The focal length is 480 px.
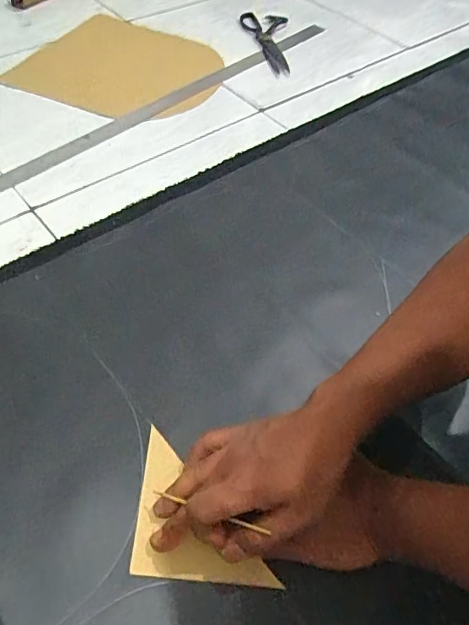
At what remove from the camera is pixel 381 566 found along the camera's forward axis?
0.383 meters

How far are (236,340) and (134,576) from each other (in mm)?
240

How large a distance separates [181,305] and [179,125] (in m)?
0.351

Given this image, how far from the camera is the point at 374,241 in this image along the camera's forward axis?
0.606 meters

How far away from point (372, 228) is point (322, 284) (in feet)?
0.399

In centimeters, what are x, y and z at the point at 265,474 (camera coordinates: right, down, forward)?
(2.3, 11.7, 35.1)

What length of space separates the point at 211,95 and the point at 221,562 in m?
0.697

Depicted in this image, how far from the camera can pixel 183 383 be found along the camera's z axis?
48.0 centimetres

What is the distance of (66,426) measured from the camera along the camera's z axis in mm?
442

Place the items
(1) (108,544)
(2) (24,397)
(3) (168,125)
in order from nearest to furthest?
(1) (108,544) < (2) (24,397) < (3) (168,125)

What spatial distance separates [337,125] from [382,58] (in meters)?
0.280

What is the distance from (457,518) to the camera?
11.68 inches

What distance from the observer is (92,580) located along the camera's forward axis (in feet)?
1.219

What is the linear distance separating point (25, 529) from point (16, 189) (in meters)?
0.418

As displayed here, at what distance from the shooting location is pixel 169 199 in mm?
617

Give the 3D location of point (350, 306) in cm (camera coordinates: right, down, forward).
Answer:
(13.3, -0.8, 54.7)

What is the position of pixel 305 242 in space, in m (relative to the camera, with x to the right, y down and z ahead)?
(0.089, -0.090, 0.603)

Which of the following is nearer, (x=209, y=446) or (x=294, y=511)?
(x=294, y=511)

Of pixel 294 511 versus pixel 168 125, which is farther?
pixel 168 125

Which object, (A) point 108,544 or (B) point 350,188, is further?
(B) point 350,188

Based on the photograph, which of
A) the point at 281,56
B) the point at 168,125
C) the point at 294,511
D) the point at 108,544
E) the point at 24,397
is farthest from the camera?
the point at 281,56

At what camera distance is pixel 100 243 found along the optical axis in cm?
56.1

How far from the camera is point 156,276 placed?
55.3cm
